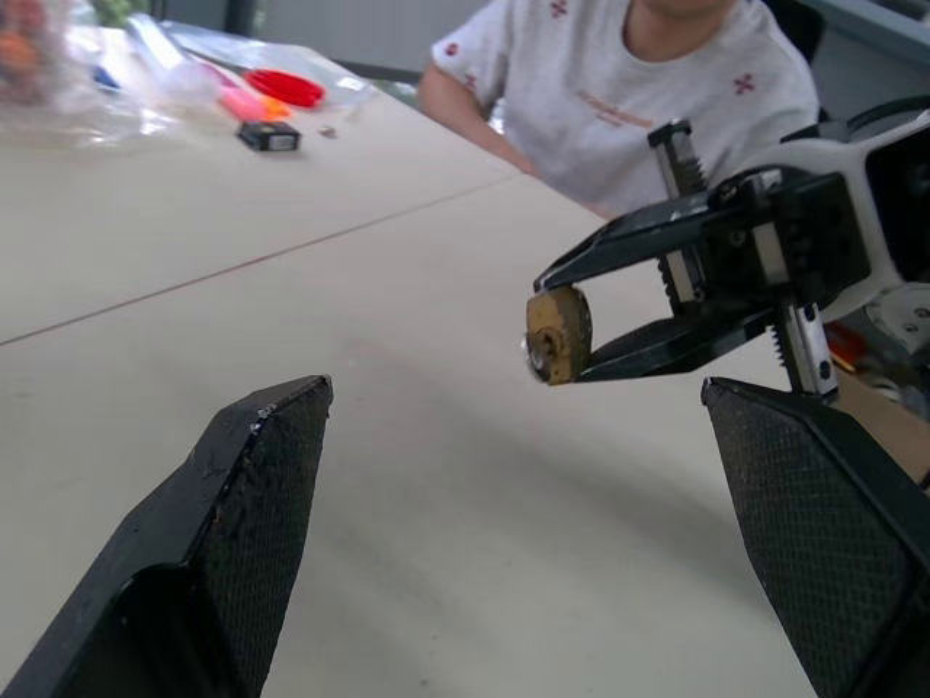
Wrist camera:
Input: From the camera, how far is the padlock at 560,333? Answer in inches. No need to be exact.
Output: 7 in
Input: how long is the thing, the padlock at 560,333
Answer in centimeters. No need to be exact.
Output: 3 cm
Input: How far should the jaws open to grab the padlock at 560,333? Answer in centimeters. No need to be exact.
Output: 2 cm
